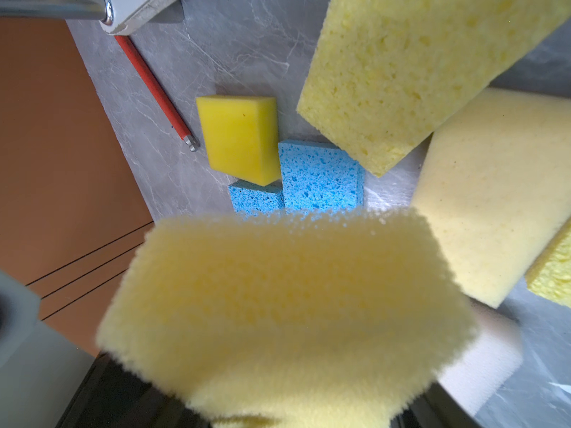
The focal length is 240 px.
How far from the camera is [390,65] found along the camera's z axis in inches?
4.33

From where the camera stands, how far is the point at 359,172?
180mm

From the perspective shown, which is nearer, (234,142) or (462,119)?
(462,119)

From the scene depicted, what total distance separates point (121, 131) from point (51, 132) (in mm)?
121

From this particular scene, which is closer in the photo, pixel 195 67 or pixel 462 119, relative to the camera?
pixel 462 119

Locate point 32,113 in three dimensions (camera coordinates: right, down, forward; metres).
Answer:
(-0.429, -0.160, 0.426)

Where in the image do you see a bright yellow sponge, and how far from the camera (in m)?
(239,136), 0.220 m

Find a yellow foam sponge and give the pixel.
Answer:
[288, 296]

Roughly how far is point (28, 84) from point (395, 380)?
2.048 feet

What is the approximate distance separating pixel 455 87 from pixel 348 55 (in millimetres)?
52

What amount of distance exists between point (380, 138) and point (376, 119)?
0.041ft

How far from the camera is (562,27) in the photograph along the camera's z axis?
0.100m

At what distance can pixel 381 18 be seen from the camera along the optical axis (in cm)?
9.9

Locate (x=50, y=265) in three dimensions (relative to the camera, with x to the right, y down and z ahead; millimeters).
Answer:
(-452, 92, 489)

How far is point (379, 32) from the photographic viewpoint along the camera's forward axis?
0.103 m

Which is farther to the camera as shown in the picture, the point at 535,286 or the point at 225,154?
the point at 225,154

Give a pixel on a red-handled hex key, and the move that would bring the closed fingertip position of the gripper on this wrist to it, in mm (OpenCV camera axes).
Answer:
[155,85], offset (-165, -199, 208)

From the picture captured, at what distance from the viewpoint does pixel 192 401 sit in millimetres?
64

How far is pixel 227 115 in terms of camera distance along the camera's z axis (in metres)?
0.219

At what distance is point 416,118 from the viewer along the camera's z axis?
0.392 feet
